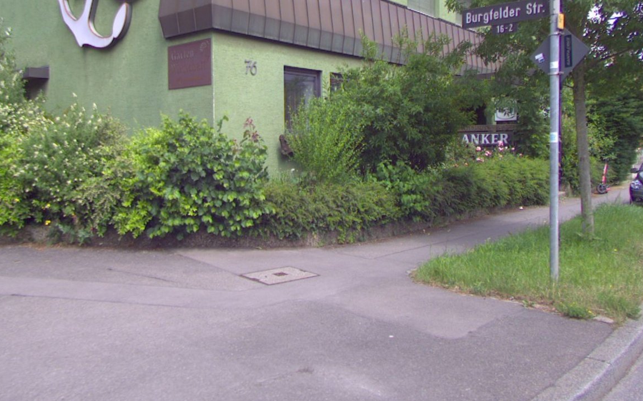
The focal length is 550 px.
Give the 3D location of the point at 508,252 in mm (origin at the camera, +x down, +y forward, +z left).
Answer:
(629, 7647, -2352)

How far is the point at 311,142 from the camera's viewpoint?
28.6ft

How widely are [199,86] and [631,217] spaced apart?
815cm

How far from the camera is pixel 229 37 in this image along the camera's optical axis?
975 centimetres

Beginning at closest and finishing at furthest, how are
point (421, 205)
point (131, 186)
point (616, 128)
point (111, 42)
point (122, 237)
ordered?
1. point (131, 186)
2. point (122, 237)
3. point (421, 205)
4. point (111, 42)
5. point (616, 128)

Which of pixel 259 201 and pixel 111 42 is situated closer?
pixel 259 201

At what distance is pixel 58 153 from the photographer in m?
6.69

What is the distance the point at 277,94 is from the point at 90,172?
189 inches

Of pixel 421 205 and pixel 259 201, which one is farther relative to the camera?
pixel 421 205

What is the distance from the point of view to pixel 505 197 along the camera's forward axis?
13492mm

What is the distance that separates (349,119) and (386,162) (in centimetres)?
111

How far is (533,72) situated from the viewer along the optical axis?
9.07 meters

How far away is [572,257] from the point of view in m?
7.37

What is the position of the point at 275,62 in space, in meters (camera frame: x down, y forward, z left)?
(-2.65, 10.88, 0.91)

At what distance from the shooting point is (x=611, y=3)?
23.4 feet

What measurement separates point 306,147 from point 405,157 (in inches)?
98.3

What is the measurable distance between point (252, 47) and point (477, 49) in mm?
3941

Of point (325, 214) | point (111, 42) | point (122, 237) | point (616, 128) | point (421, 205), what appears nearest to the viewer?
point (122, 237)

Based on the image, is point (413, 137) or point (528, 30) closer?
point (528, 30)

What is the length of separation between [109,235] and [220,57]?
386cm

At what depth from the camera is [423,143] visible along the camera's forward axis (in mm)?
10280

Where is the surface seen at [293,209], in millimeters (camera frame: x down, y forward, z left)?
(130, 7765, 398)

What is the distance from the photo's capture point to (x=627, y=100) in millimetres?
24302
